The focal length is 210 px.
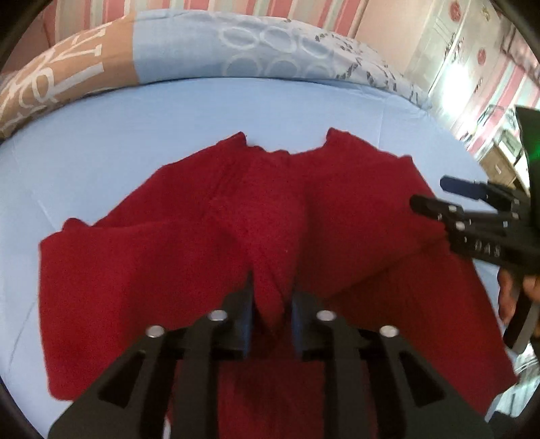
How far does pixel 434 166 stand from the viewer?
371 mm

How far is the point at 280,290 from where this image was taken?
0.398 feet

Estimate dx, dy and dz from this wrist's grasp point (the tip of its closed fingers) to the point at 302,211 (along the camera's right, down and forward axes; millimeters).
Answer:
(27, -44, 38)

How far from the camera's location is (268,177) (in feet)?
0.647

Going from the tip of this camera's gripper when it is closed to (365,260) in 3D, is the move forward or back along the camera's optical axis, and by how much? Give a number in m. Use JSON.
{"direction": "forward", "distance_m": 0.036}

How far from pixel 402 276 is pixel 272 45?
1.647ft

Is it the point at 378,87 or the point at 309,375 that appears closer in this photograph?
the point at 309,375

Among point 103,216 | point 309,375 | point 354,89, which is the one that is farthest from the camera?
point 354,89

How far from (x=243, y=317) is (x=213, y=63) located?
0.461m

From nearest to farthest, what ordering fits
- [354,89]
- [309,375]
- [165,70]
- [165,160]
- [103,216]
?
[309,375] → [103,216] → [165,160] → [165,70] → [354,89]

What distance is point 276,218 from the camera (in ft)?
0.505

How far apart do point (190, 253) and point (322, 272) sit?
10.1cm

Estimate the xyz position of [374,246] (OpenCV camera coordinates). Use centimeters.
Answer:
(9.7, 2.2, 17.6)

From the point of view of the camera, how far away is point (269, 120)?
0.289m

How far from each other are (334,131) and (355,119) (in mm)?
158

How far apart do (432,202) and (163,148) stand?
0.284 m

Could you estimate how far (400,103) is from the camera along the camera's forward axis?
0.556 m

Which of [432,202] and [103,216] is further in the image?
[103,216]

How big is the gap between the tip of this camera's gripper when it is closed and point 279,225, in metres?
0.038

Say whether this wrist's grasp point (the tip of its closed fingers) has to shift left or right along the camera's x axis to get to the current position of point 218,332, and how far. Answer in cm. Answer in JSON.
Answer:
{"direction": "left", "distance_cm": 2.0}

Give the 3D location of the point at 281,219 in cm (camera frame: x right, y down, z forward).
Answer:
(0.8, -0.2, 15.3)

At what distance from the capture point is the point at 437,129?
594 mm

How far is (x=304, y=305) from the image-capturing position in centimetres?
9.0

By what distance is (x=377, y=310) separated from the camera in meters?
0.149

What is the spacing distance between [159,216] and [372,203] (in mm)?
210

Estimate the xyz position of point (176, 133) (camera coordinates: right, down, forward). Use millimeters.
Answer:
(-123, -117, 236)

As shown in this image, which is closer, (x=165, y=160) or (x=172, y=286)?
(x=172, y=286)
